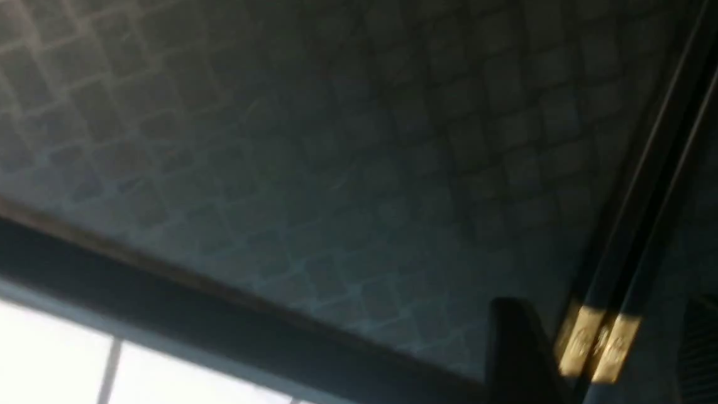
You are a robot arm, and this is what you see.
- Pick the farther one: point x=368, y=20 or point x=474, y=357.
= point x=474, y=357
- Checking: how far is point x=414, y=391 from point x=368, y=20? [inches]
= 3.9
- Is the distance from the camera to point x=414, y=391 greater than the distance to point x=492, y=382? Return a boolean.
= true
- If I'm looking through this camera, how far away is point x=190, y=337? [inches]
= 5.6
- How far away does point x=516, y=291 sit from the point where this was shot? [inches]
= 6.0
- How far into the scene is point x=213, y=232, counting from the camera? [inches]
= 5.6
- how far away is point x=213, y=232 from point x=474, y=357
[inches]
= 3.1
